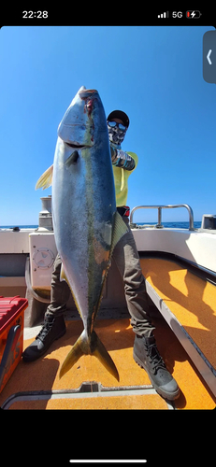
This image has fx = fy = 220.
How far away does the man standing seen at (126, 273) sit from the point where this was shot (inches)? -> I'd estimate 43.7 in.
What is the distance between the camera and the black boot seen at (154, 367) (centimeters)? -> 98.8 cm, roughly.
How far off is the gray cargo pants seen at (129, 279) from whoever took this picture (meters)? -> Its depth is about 1.096 m.
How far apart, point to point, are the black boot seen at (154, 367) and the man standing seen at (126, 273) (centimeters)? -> ~43.8 cm
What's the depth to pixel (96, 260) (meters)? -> 0.762 m from the camera.
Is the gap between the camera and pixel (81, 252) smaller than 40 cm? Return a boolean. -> False
